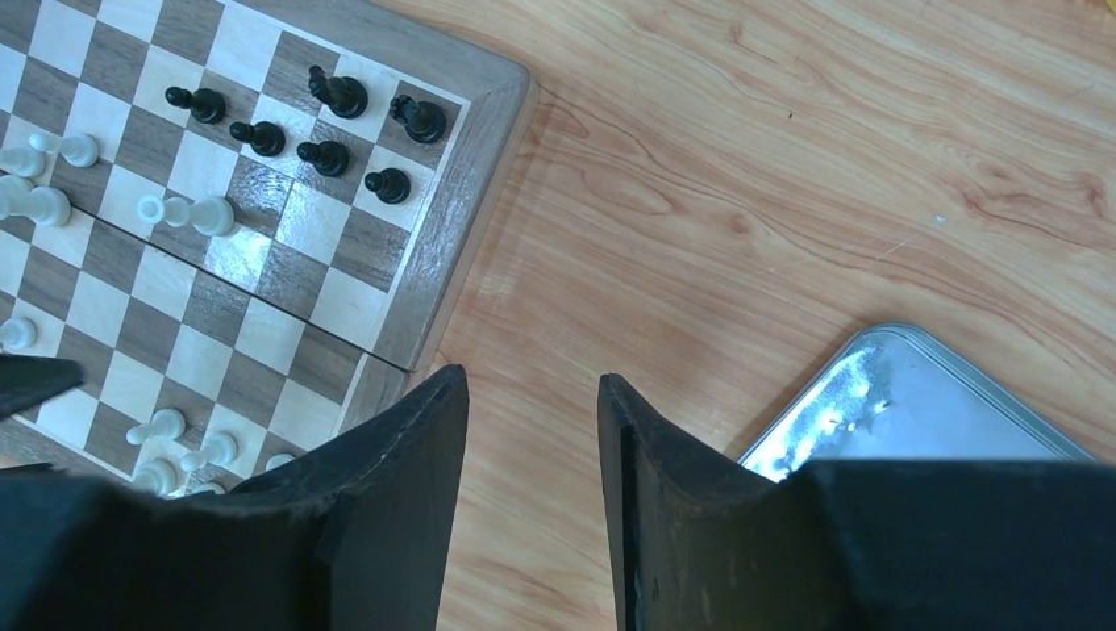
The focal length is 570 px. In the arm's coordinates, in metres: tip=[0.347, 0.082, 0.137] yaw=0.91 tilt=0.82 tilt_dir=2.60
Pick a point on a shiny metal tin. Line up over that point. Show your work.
Shiny metal tin: pixel (900, 401)
Going straight down, the gripper lands at: (576, 332)
Offset right in the image ≈ 0.144 m
Offset up in the image ≈ -0.030 m
Image right, in the arm's axes = (cos(yaw), sin(yaw)) = (cos(0.91), sin(0.91)) = (0.614, 0.790)
Image up, in the arm's axes = (-sin(yaw), cos(yaw)) = (-0.790, 0.614)
Move = offset right * image right + offset up * image up = 0.144 * (0.614, 0.790) + (-0.030) * (-0.790, 0.614) = (0.112, 0.095) m
Target = tip + move = (0.347, 0.082) + (0.112, 0.095) = (0.459, 0.177) m
Distance to move = sqrt(0.112^2 + 0.095^2) = 0.147 m
Already lined up (within 0.02 m)? 0.147 >= 0.02, so no
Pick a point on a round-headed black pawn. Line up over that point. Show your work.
Round-headed black pawn: pixel (261, 134)
Going straight down, the gripper lands at: (576, 332)
Offset right in the image ≈ -0.136 m
Offset up in the image ≈ 0.090 m
Image right, in the arm's axes = (cos(yaw), sin(yaw)) = (cos(0.91), sin(0.91)) = (0.614, 0.790)
Image up, in the arm's axes = (-sin(yaw), cos(yaw)) = (-0.790, 0.614)
Move = offset right * image right + offset up * image up = -0.136 * (0.614, 0.790) + 0.090 * (-0.790, 0.614) = (-0.155, -0.052) m
Target = tip + move = (0.347, 0.082) + (-0.155, -0.052) = (0.192, 0.030) m
Distance to move = sqrt((-0.155)^2 + (-0.052)^2) = 0.163 m
Already lined up (within 0.02 m)? 0.163 >= 0.02, so no
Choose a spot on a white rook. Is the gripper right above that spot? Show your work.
White rook: pixel (207, 213)
Going straight down, the gripper lands at: (576, 332)
Offset right in the image ≈ -0.165 m
Offset up in the image ≈ 0.057 m
Image right, in the arm's axes = (cos(yaw), sin(yaw)) = (cos(0.91), sin(0.91)) = (0.614, 0.790)
Image up, in the arm's axes = (-sin(yaw), cos(yaw)) = (-0.790, 0.614)
Move = offset right * image right + offset up * image up = -0.165 * (0.614, 0.790) + 0.057 * (-0.790, 0.614) = (-0.146, -0.095) m
Target = tip + move = (0.347, 0.082) + (-0.146, -0.095) = (0.201, -0.013) m
Distance to move = sqrt((-0.146)^2 + (-0.095)^2) = 0.174 m
Lined up (within 0.02 m)? 0.174 >= 0.02, so no
